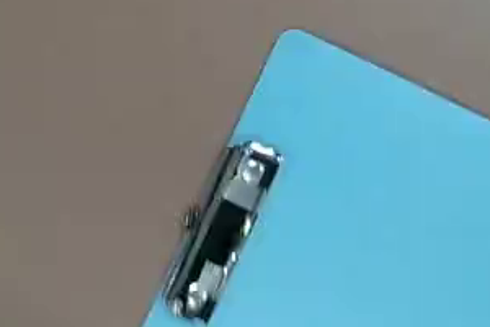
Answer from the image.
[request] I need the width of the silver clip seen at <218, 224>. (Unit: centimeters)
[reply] Around 3.4 cm
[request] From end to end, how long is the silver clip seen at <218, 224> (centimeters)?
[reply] Around 10.0 cm
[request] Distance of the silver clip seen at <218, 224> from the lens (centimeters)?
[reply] Around 32.8 cm
